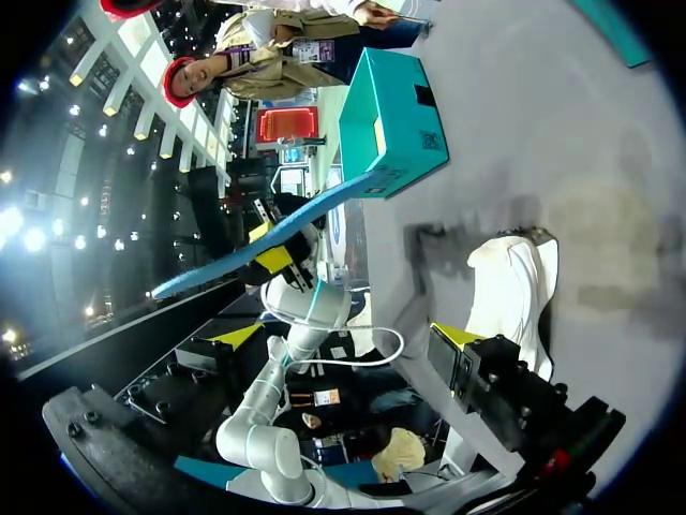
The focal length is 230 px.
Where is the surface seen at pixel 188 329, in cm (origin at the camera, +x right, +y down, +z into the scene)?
(-535.3, 277.5, 586.7)

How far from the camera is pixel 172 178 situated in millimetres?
5238

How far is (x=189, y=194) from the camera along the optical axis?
6058 mm

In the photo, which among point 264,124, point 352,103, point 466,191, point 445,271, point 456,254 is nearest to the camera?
point 466,191

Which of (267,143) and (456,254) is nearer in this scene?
(456,254)

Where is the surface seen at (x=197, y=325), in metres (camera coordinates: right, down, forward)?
(-5.335, 2.791, 6.449)

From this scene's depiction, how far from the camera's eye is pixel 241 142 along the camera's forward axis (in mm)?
7137

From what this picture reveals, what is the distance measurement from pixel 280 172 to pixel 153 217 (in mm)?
4477

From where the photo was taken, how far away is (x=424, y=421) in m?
1.571

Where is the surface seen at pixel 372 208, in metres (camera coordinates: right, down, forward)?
(0.098, -0.154, 0.900)

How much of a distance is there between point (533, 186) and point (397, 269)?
0.524 metres

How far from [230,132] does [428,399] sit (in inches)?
372.48

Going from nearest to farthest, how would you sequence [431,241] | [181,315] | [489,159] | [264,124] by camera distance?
[489,159], [431,241], [181,315], [264,124]

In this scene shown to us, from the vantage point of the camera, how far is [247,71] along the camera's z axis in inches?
26.75

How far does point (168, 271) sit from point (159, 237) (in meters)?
1.106

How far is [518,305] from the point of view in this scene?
0.184m

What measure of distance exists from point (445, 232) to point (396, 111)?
26.6cm

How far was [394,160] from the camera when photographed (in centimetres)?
40.7

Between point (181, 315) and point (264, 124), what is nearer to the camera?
point (181, 315)

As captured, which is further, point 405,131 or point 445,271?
point 445,271

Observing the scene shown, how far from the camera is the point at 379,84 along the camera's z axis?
37.0 cm

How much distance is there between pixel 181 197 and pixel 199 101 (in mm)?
3562

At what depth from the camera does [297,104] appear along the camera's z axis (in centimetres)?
669.2
